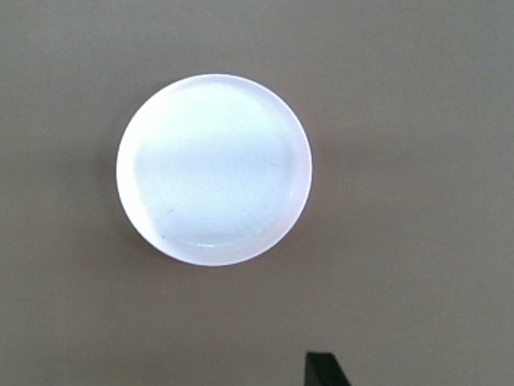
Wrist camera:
Distance of the plate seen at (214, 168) from the gripper fingertips? Use cm. Reply in plain English.
Answer:
About 39.0 centimeters.
